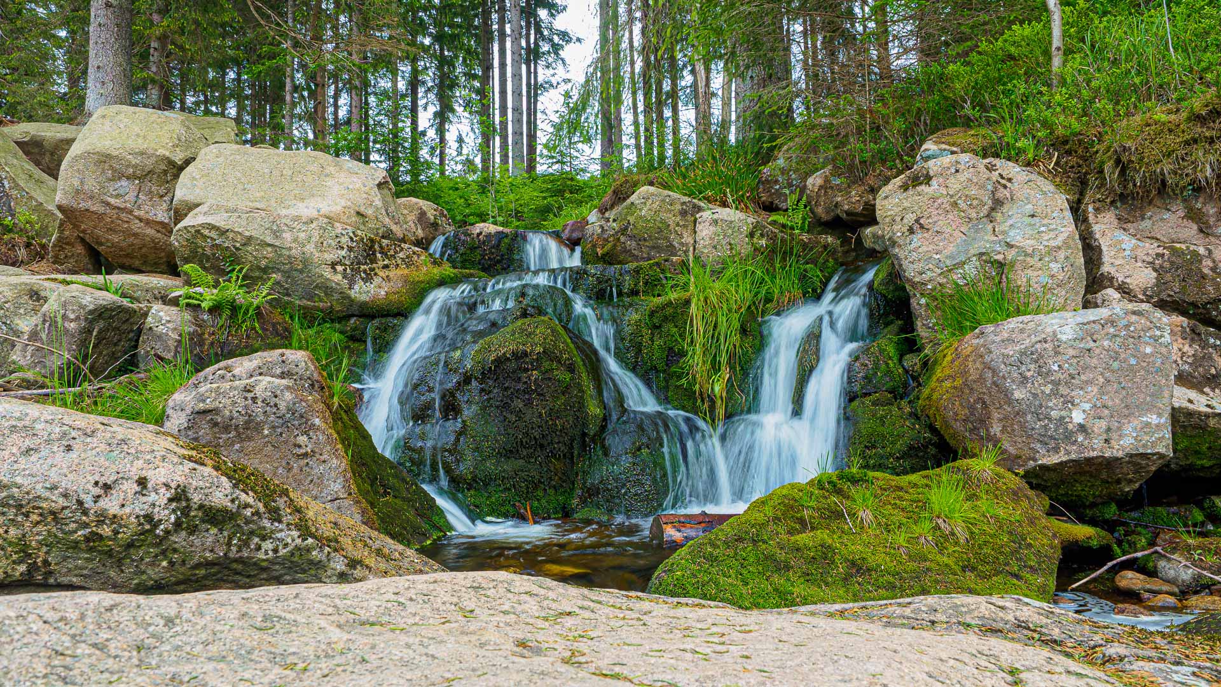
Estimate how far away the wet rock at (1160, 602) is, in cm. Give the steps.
Opposite edges: (1143, 602), (1179, 602)
Actual span ≈ 18.9 cm
Span in the image = 1179 - 1143 = 36 px
Focal length ≈ 630 px
Depth = focal length · actual span / span in the image = 630 · 18.9 / 36 = 330.8 cm
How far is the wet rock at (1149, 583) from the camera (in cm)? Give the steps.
Opposite edges: (1113, 580), (1177, 587)
Actual span ≈ 35.6 cm
Span in the image = √((1177 - 1113)² + (587 - 580)²) = 64 px
Depth = focal length · actual span / span in the image = 630 · 35.6 / 64 = 350.4 cm
